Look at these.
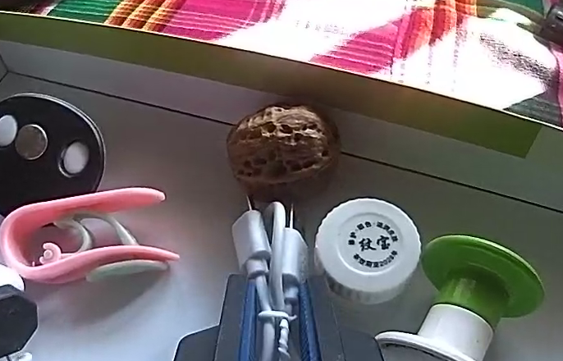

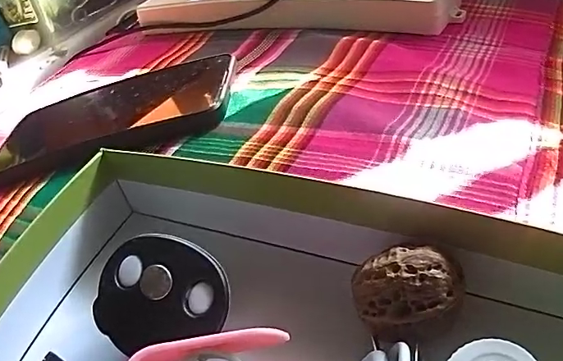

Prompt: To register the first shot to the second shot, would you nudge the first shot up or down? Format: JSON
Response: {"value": "down"}

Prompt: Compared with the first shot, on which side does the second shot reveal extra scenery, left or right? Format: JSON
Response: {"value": "left"}

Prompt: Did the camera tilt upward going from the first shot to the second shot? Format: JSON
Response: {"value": "yes"}

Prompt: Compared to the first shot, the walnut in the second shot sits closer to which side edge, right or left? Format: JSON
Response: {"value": "right"}

